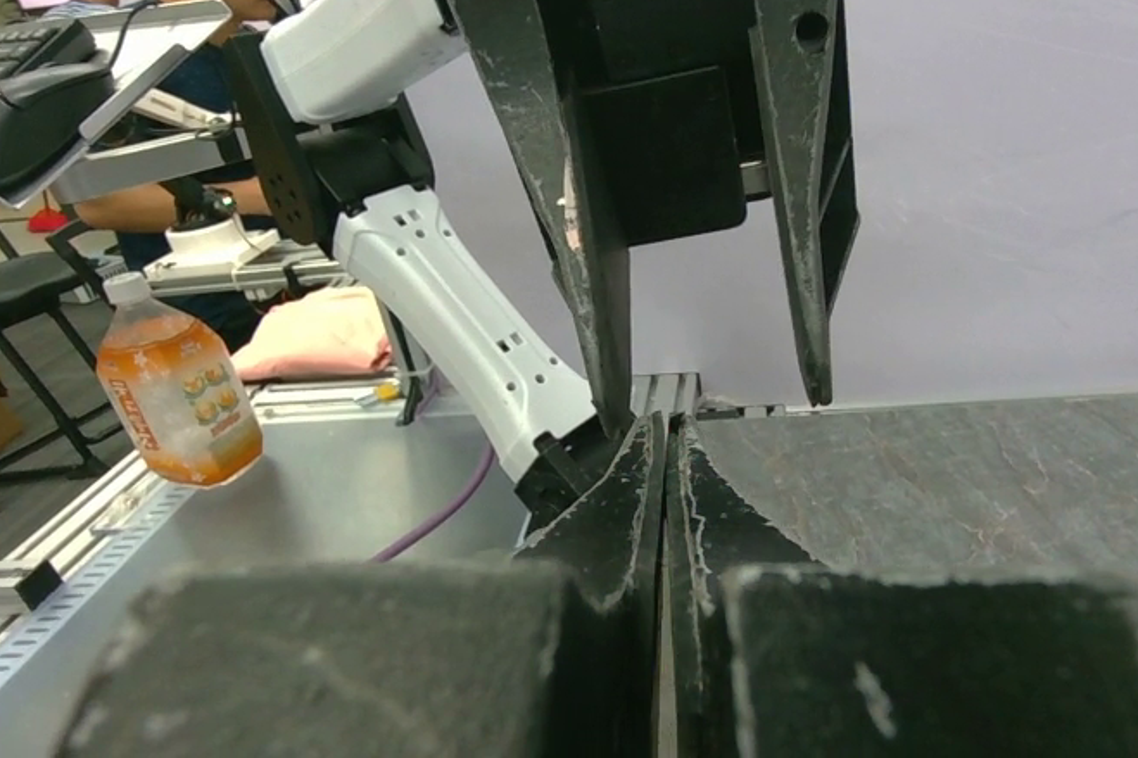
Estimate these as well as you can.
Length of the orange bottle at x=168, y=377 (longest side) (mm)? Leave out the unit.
200
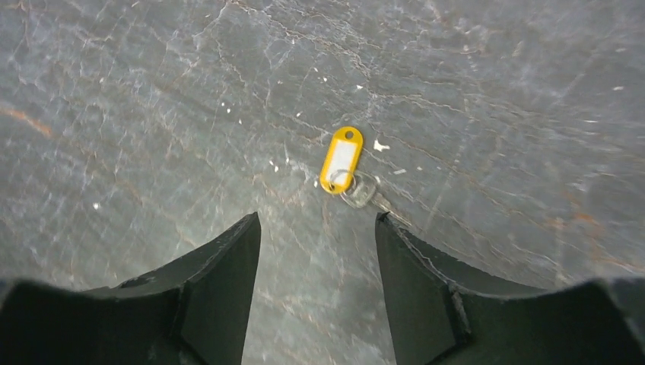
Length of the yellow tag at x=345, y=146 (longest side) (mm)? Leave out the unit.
49
